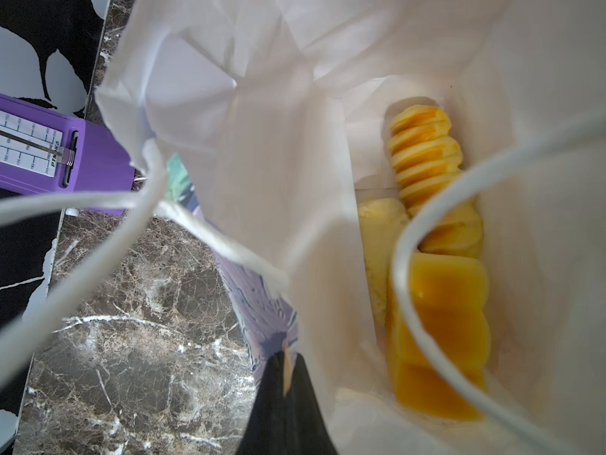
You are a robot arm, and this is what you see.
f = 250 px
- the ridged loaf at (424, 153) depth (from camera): 0.157 m.
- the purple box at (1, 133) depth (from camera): 0.178 m.
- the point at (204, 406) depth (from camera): 0.279 m.
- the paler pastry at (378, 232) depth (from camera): 0.167 m.
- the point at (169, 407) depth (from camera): 0.280 m.
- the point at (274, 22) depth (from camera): 0.099 m.
